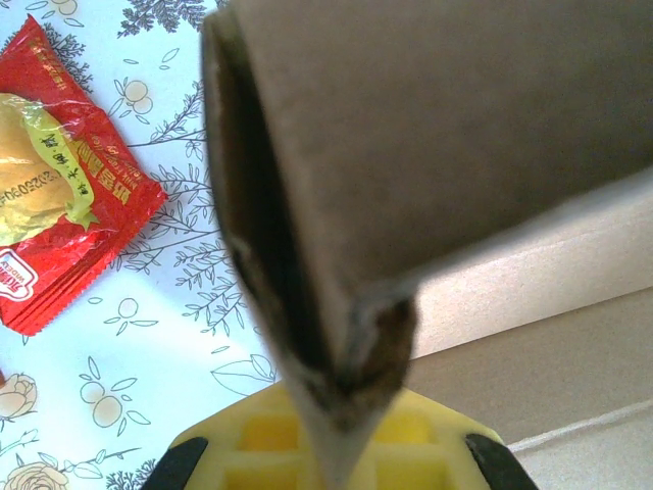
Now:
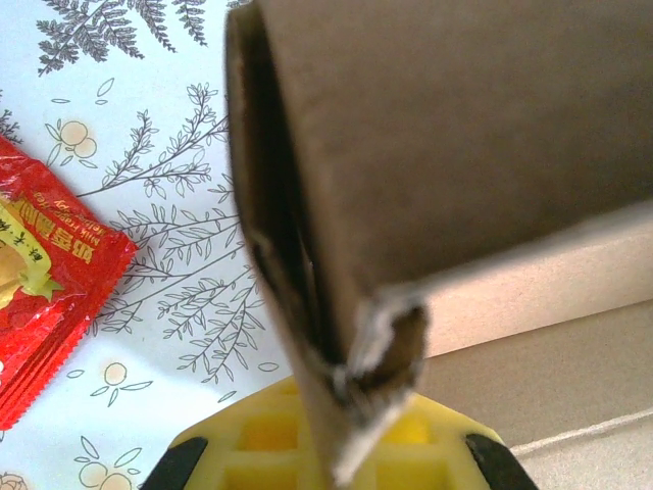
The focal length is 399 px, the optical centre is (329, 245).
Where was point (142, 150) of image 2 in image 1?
[190, 115]
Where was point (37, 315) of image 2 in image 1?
[73, 241]
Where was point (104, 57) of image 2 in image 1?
[174, 29]
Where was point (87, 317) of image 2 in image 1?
[113, 251]
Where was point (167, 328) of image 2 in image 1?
[180, 276]
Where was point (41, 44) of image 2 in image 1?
[124, 11]
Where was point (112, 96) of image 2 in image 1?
[174, 64]
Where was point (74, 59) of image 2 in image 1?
[149, 27]
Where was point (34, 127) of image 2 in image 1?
[104, 80]
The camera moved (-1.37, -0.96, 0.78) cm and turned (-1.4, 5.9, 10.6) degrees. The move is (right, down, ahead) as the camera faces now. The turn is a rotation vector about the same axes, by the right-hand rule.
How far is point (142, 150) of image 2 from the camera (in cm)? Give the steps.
In image 1: (190, 115)
Lens distortion: small
Without the rotation = (190, 115) rotated by (1.4, -5.9, -10.6) degrees = (117, 131)
Shift in x = 117 − 142 = -25 px
Pixels from centre = 117 − 329 = -212 px
Depth = (focal length × move right − pixels from centre × move ahead) / shift = (399 × (-1.37) − (-212) × 0.78) / (-25) = (-546.63 − (-165.36)) / (-25) = -381.27 / (-25) = 15.3 cm
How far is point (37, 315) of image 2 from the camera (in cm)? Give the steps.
In image 1: (73, 241)
Lens distortion: small
Without the rotation = (73, 241) rotated by (1.4, -5.9, -10.6) degrees = (14, 285)
Shift in y = 285 − 315 = -30 px
Pixels from centre = 285 − 245 = 40 px
Depth = (focal length × move down − pixels from centre × move ahead) / shift = (399 × (-0.96) − 40 × 0.78) / (-30) = (-383.04 − 31.2) / (-30) = -414.24 / (-30) = 13.8 cm
